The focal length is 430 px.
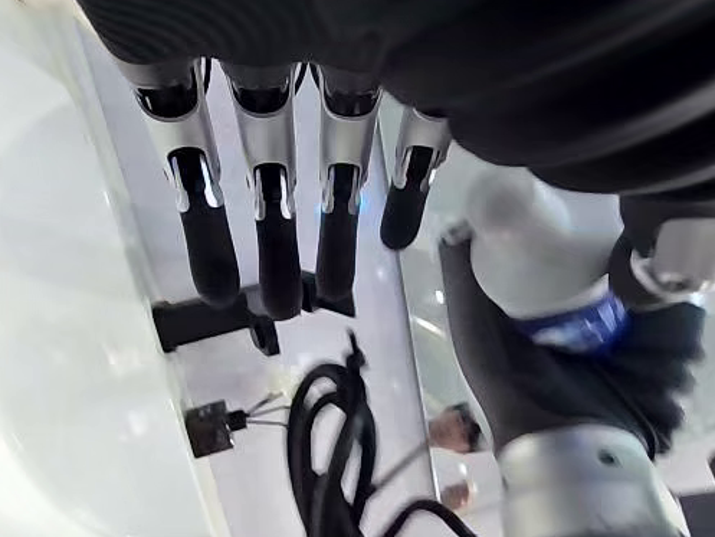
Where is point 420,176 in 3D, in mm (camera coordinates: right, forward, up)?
(21, 143, 30)

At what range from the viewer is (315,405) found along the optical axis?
0.345 meters

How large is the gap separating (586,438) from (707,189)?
20.0cm

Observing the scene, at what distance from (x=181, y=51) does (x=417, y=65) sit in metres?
0.041

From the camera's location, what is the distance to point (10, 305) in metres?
0.351

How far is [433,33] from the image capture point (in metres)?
0.054

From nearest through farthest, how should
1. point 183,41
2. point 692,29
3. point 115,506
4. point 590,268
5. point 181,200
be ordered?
point 692,29 → point 183,41 → point 181,200 → point 590,268 → point 115,506

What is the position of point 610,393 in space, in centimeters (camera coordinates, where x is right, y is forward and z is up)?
(13.6, 23.5, -6.8)

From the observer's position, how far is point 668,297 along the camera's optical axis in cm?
14.8

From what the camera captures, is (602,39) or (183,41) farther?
(183,41)

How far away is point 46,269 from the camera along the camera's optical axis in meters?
0.379

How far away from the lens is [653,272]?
0.140m

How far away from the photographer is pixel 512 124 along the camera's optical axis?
2.49 inches

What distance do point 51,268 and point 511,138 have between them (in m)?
0.430

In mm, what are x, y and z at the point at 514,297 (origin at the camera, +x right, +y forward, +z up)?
(87, 241, -16)

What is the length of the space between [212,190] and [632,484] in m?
0.239

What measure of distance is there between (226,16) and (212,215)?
7.7 centimetres

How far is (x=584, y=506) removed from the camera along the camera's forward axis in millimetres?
216

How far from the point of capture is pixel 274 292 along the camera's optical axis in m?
0.145

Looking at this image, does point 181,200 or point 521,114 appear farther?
point 181,200

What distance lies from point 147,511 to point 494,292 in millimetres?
383

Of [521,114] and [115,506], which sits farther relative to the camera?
[115,506]

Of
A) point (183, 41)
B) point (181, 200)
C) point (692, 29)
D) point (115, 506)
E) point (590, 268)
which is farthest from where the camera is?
point (115, 506)
